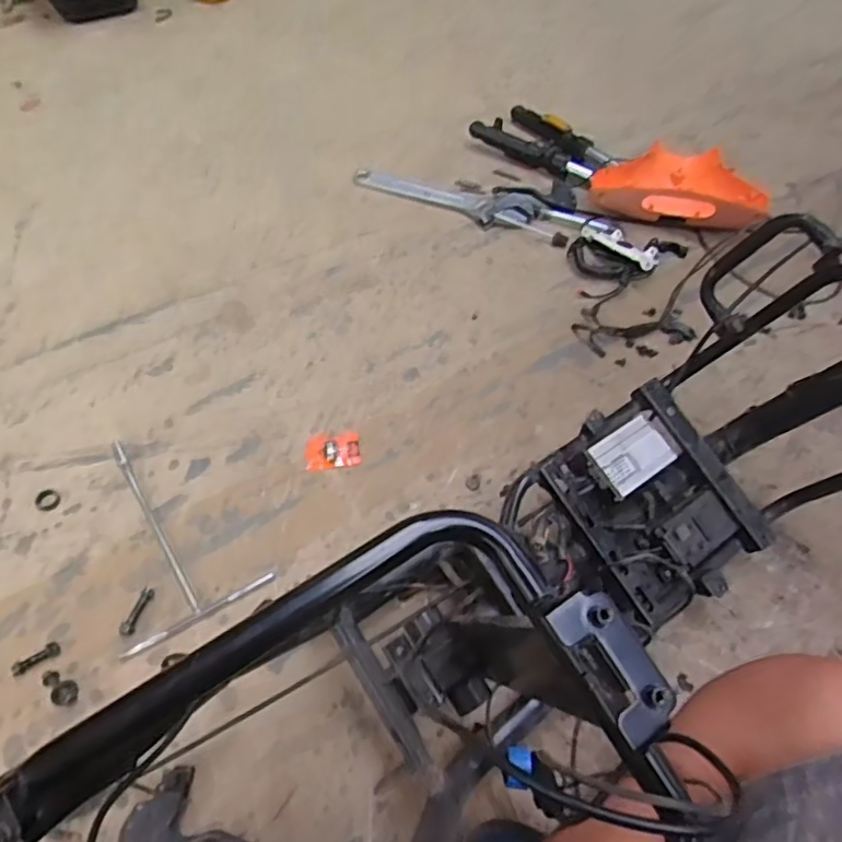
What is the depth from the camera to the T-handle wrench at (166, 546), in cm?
81.5
